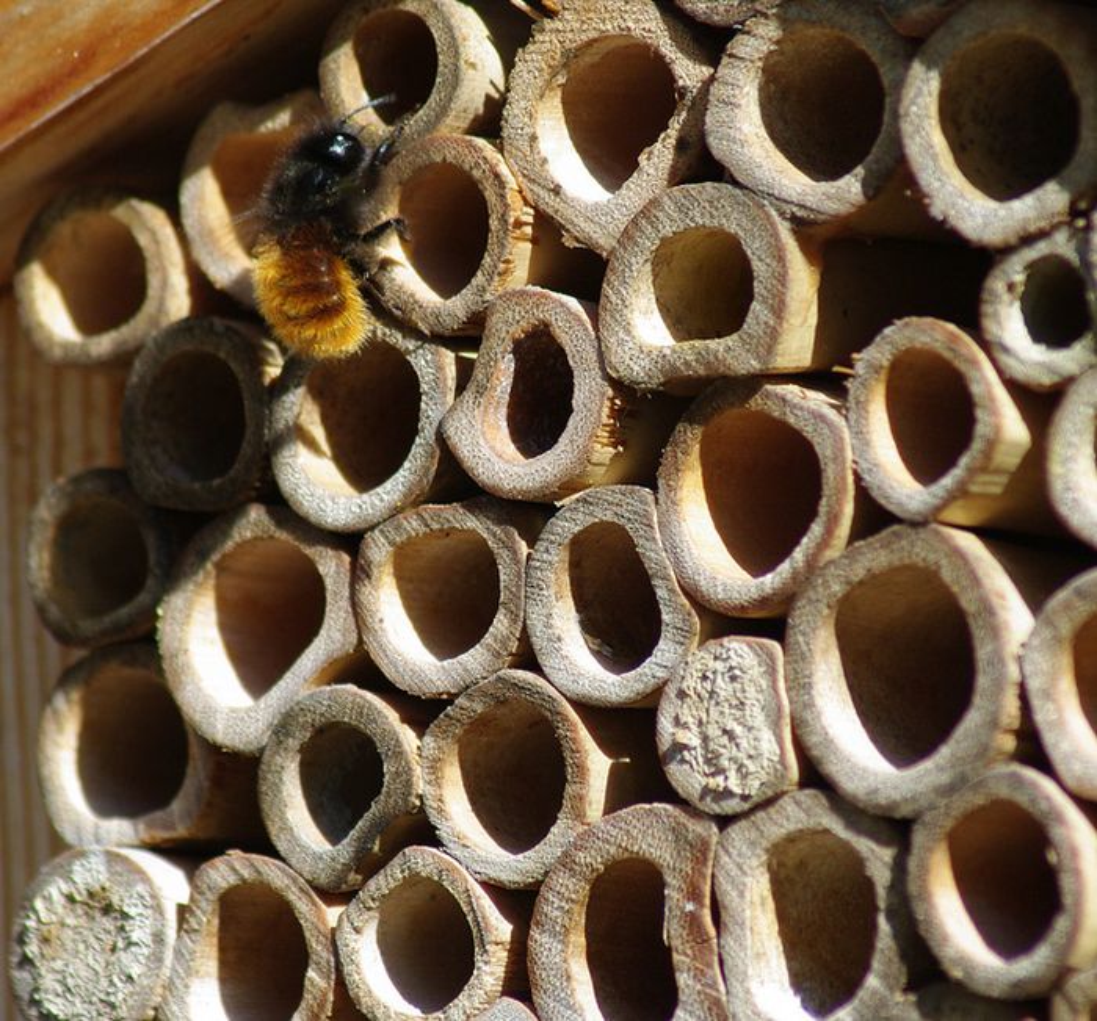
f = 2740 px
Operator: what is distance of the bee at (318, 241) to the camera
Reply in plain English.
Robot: The distance between the lens and the bee at (318, 241) is 14.4 cm.
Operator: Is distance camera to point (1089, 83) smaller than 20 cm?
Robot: yes
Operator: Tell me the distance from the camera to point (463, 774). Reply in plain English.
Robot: The depth at point (463, 774) is 13.7 cm.
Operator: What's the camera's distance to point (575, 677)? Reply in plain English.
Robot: The depth at point (575, 677) is 13.1 cm.
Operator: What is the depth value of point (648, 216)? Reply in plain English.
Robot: Looking through the camera, point (648, 216) is about 12.9 cm away.
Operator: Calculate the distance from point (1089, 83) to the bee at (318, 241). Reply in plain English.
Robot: distance from point (1089, 83) to the bee at (318, 241) is roughly 4.5 cm
